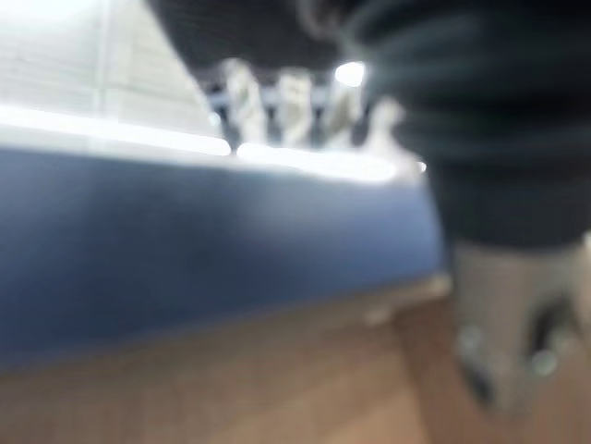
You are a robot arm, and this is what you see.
* **farther of the spot at 360,48 and the spot at 452,259:** the spot at 452,259
* **depth excess of the spot at 512,390 over the spot at 502,152:** 0.054 m
* **distance camera to the spot at 500,381:** 0.110 m
